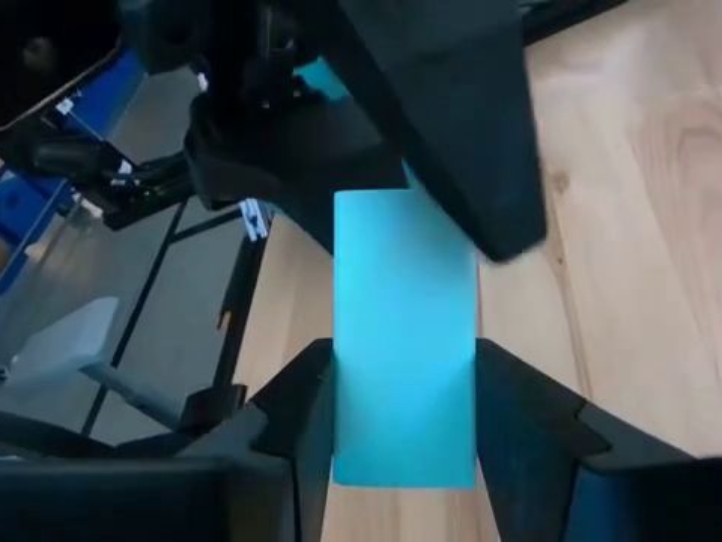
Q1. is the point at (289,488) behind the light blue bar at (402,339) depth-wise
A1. No

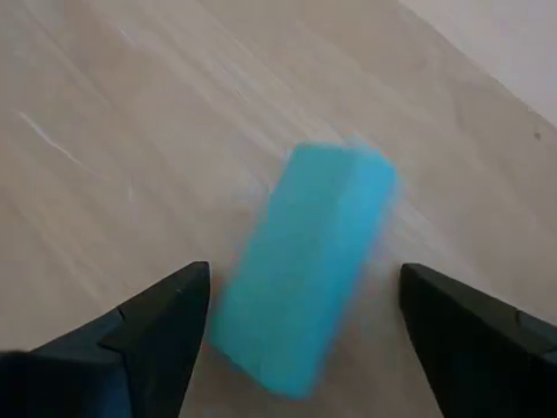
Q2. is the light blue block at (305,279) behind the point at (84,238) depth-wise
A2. No

